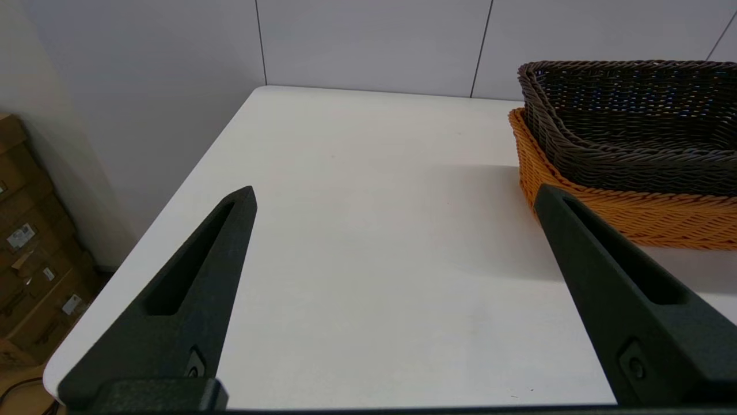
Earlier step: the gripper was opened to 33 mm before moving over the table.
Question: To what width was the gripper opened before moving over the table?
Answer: It was opened to 33 mm.

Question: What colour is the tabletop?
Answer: White

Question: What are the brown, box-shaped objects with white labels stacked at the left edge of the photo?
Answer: Cardboard boxes

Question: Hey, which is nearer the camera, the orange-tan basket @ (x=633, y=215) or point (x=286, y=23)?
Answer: The orange-tan basket @ (x=633, y=215)

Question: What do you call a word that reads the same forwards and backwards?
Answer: A palindrome

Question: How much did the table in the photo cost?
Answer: The photo can't show what the table cost.

